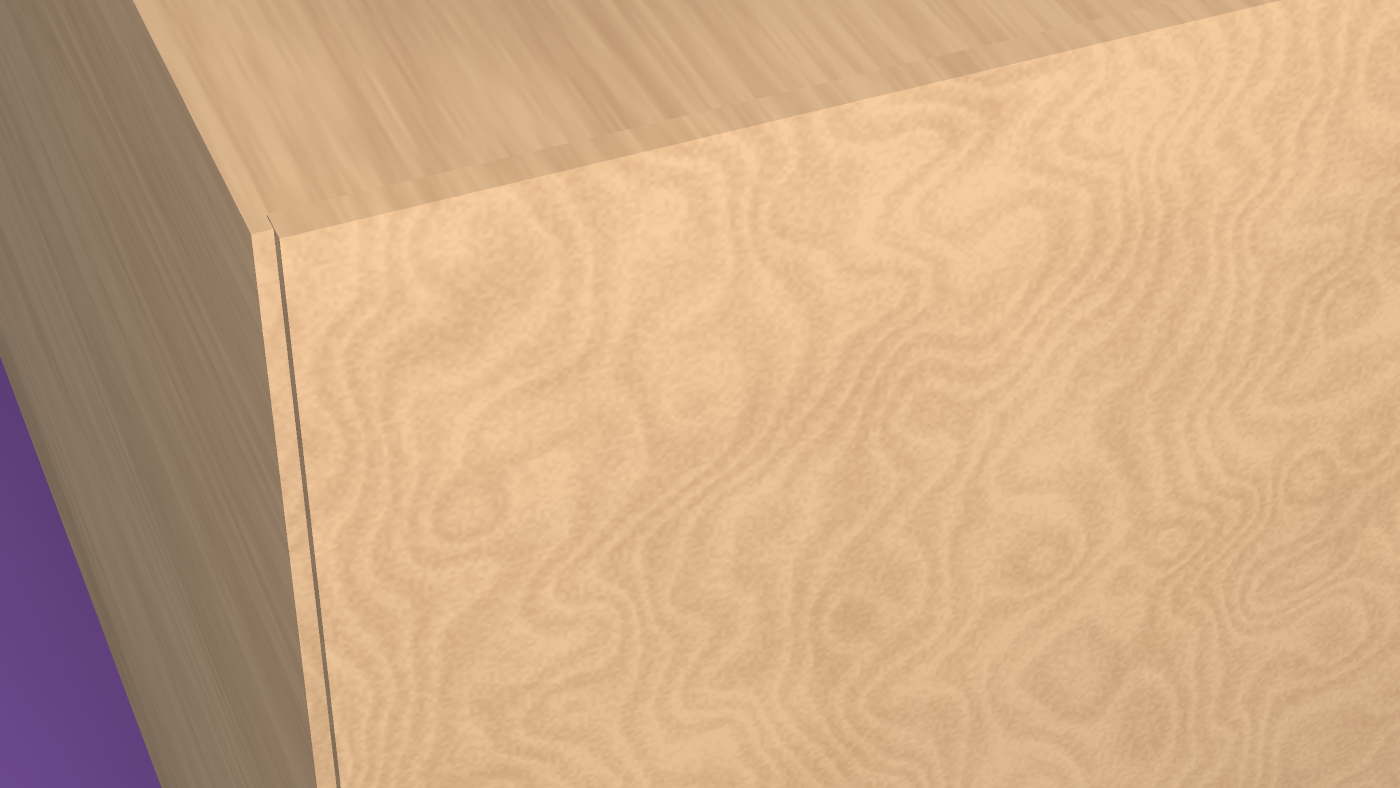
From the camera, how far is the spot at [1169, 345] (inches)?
20.8 in.

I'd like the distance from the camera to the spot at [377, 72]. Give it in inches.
18.5 in.

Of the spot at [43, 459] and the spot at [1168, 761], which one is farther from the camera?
The spot at [43, 459].

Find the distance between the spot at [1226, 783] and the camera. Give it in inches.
24.5 in.

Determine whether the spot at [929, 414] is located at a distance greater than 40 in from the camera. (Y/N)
N.

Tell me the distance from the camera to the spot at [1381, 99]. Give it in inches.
20.2 in.

